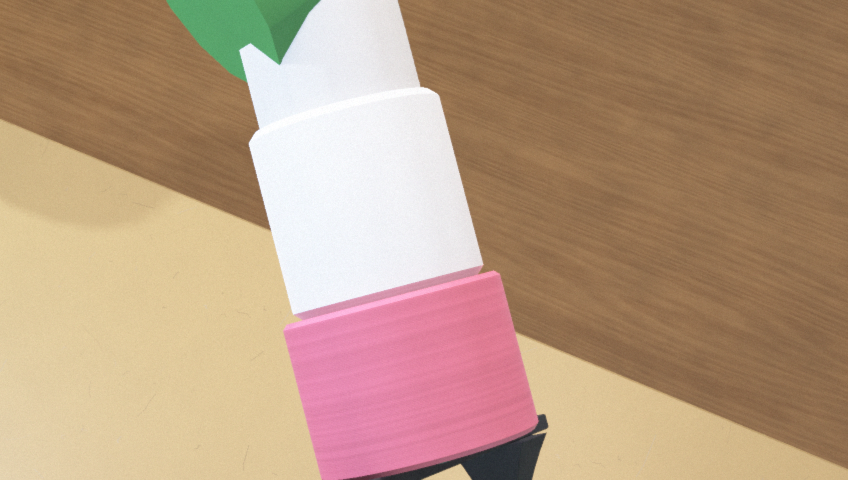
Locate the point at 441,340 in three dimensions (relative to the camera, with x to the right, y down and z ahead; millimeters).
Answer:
(6, 35, 563)

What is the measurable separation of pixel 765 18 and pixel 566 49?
0.786 ft

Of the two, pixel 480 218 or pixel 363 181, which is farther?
pixel 480 218

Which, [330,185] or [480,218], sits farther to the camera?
[480,218]

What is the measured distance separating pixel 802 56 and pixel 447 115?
0.42 m

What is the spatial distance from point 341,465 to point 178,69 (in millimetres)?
1311

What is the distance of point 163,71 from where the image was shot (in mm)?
1829

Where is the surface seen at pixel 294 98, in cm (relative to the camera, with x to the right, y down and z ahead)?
(-4.6, -5.0, 57.7)

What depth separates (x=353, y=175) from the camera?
56.7cm

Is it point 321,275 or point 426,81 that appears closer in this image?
point 321,275

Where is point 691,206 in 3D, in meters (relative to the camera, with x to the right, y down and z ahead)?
(0.292, -0.037, 1.767)

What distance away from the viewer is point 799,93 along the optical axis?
1.84 m

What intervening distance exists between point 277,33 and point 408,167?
0.07 m

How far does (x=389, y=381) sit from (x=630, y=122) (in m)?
1.29

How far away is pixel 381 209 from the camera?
567 mm

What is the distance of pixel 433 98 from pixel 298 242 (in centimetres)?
7.2

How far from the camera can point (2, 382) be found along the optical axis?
98.5 cm

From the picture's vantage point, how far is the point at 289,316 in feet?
3.32

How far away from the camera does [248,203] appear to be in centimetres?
175.2

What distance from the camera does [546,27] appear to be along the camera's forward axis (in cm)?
187.4

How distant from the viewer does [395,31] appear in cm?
59.0
